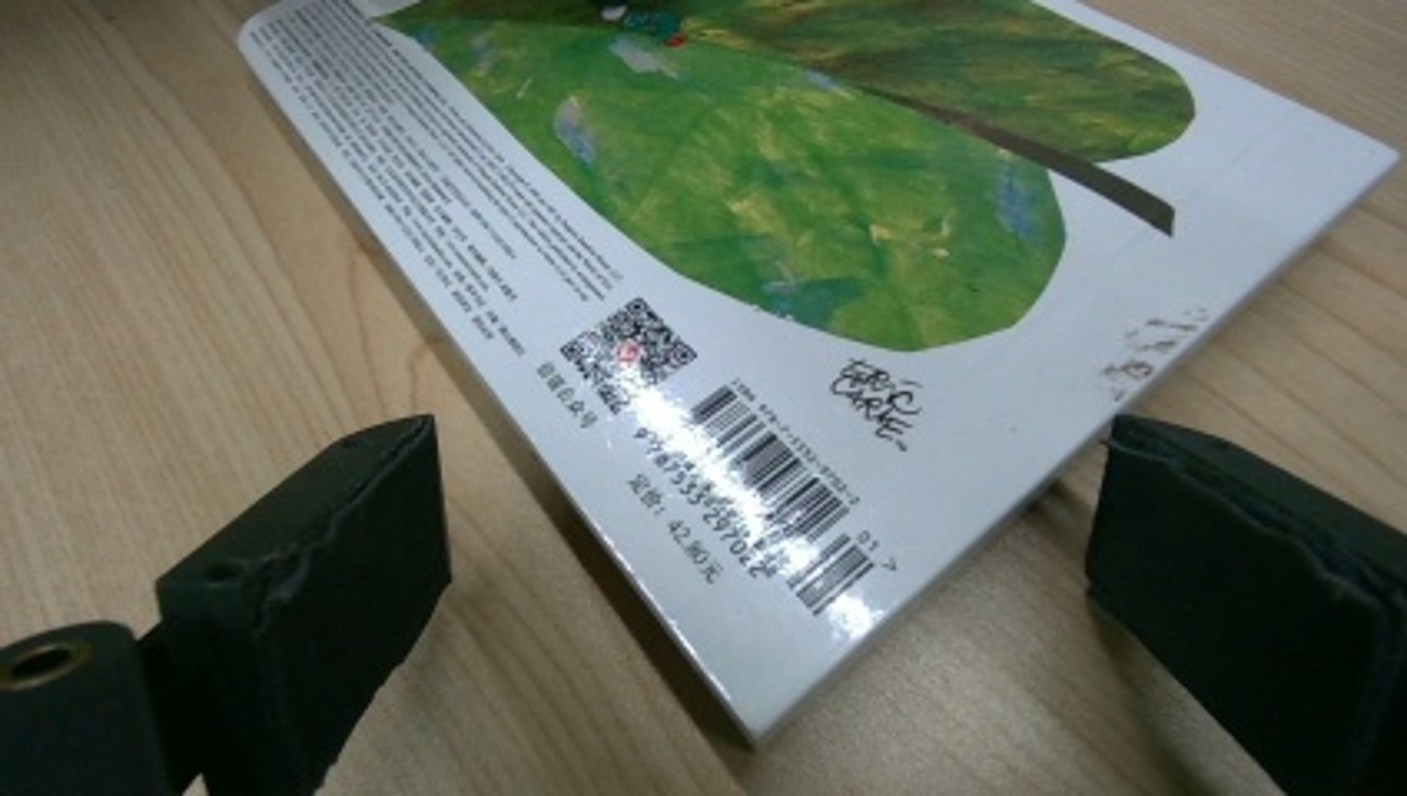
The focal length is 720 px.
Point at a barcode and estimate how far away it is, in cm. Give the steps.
Pixel: (804, 509)
Edges: (692, 412), (851, 582)
Apparent size = sqrt((851 - 692)^2 + (582 - 412)^2) = 233 px
Actual size: about 2.8 cm
Distance from the camera = focal length * actual size / apparent size = 720 * 2.8 / 233 = 8.7 cm
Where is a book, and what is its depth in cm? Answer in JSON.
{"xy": [817, 243], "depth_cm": 10.1}
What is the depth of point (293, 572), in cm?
5.8
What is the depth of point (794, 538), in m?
0.081
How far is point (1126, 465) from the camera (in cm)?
7.5
